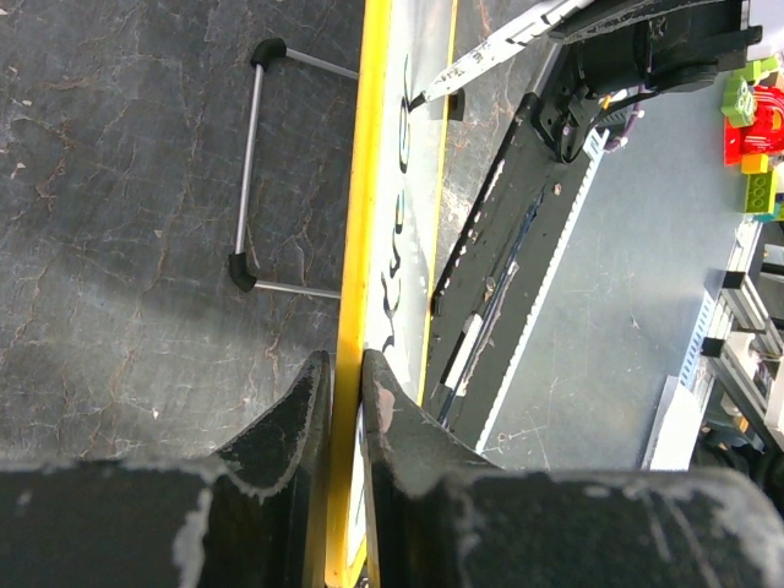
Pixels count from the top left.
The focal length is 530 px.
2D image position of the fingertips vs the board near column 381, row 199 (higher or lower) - lower
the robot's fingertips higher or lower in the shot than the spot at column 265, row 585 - higher
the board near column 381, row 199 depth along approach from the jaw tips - 3 centimetres
